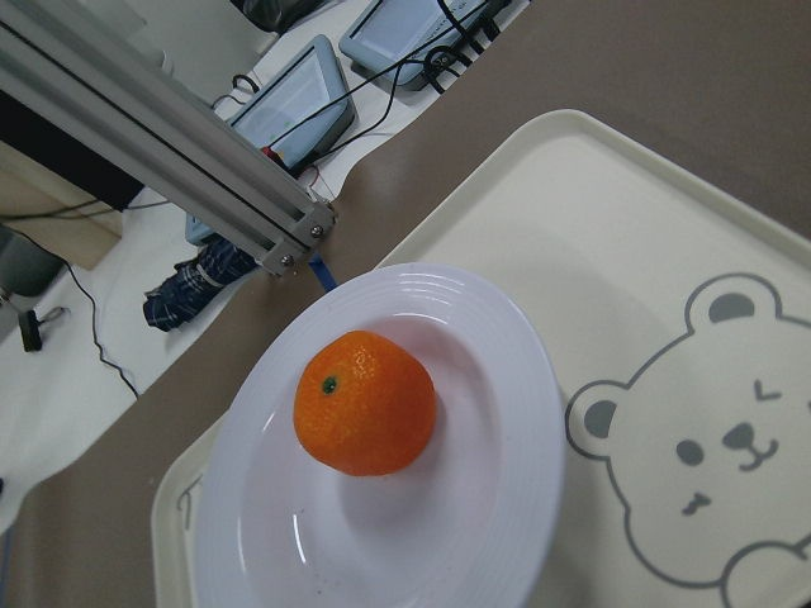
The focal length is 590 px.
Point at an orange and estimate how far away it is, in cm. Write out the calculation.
Location: (364, 411)
Edges: (303, 374), (429, 437)
Span in pixels = √((429 - 303)² + (437 - 374)²) = 141 px
Physical span ≈ 7.0 cm
Depth = focal length · physical span / span in pixels = 590 · 7.0 / 141 = 29.3 cm
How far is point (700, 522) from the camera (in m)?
0.214
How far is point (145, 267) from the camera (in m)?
0.905
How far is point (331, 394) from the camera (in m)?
0.276
